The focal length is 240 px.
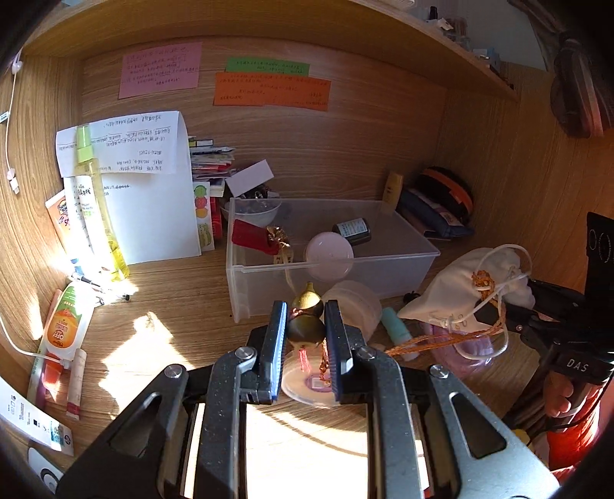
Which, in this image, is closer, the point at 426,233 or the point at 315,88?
the point at 315,88

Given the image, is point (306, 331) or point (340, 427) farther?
point (340, 427)

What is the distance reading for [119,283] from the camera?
253mm

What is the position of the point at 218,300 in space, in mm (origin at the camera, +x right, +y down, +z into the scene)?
(-106, 62, 266)

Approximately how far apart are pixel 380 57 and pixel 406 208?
33.5cm

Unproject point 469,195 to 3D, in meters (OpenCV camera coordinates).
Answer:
(0.351, -0.116, 0.412)

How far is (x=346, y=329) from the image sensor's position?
0.317 feet

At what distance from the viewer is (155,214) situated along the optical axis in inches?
10.62

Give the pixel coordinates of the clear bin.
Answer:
(406, 264)

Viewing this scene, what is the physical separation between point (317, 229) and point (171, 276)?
0.787ft

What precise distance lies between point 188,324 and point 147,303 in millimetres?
69

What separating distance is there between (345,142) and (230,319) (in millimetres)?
393

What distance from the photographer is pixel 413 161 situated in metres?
0.52

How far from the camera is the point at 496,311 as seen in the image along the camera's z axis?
11.6 cm

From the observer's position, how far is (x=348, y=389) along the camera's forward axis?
6.6 centimetres

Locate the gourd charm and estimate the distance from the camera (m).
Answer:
[306, 320], 0.110 m

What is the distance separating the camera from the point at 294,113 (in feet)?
1.24

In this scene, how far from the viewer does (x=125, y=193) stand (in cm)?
23.8

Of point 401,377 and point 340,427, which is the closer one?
point 401,377
